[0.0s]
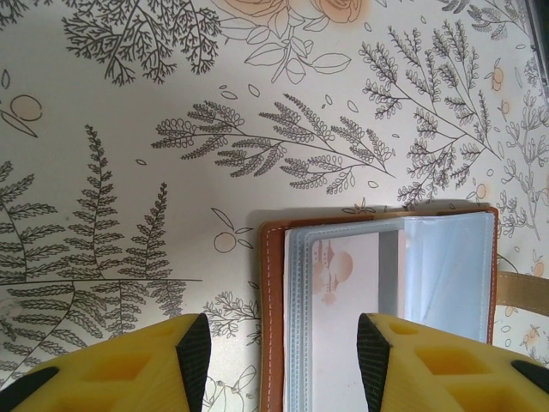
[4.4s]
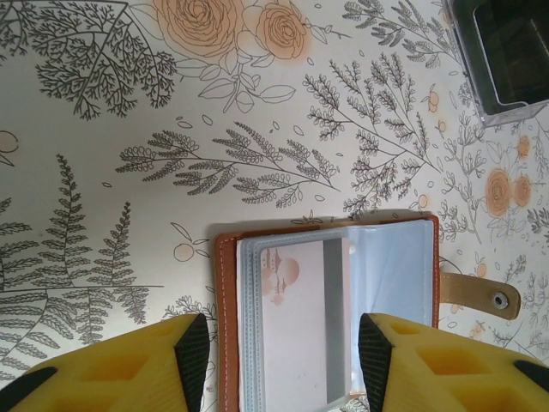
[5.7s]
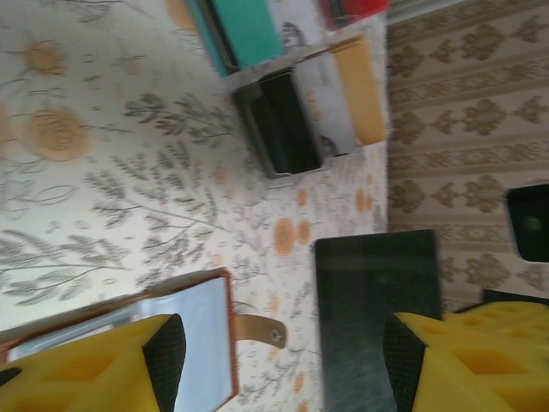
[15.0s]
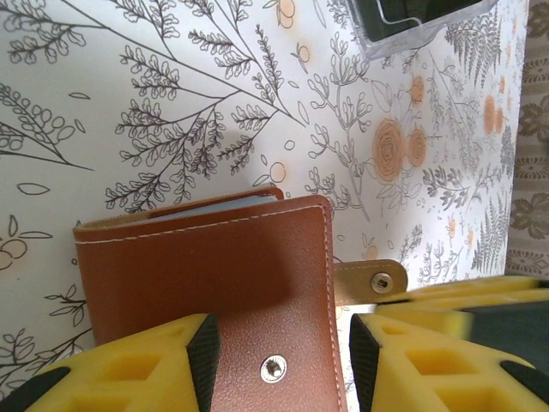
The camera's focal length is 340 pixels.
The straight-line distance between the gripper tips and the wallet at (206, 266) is 28 millimeters.
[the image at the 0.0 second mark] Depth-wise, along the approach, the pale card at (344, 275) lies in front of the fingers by 43 millimeters.
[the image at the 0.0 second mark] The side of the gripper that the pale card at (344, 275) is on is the right.
